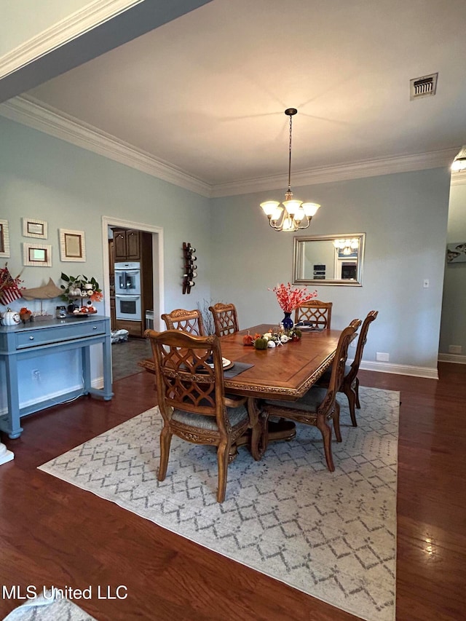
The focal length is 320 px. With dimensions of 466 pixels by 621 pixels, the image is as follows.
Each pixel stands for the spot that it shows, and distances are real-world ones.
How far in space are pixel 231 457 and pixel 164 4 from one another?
2.44 metres

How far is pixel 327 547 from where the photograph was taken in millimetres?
1579

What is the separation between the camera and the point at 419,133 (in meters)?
3.54

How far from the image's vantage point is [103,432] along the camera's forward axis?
278cm

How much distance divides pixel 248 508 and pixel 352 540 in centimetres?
56

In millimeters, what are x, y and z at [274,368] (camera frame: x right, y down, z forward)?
(262, 370, 2061)

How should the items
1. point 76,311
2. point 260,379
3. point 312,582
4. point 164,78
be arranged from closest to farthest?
point 312,582 → point 260,379 → point 164,78 → point 76,311

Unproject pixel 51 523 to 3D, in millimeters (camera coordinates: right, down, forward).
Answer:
(-974, 1140, 1737)

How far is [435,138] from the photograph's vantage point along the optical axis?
369 centimetres

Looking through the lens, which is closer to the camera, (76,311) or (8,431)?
(8,431)

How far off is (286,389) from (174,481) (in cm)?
104

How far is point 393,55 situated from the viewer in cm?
226

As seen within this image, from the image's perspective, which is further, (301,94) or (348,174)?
(348,174)

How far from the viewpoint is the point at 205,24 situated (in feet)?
6.41

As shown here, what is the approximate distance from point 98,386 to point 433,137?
4798mm

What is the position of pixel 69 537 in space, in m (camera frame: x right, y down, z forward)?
(-0.83, 1.15, 1.64)

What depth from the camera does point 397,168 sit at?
4.31m

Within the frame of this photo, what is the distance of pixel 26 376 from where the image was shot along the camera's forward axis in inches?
124

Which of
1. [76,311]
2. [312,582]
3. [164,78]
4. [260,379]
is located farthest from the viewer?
[76,311]

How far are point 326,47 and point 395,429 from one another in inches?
117

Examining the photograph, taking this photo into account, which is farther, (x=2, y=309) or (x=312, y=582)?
(x=2, y=309)

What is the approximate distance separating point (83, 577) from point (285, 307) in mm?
2282

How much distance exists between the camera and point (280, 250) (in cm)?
519
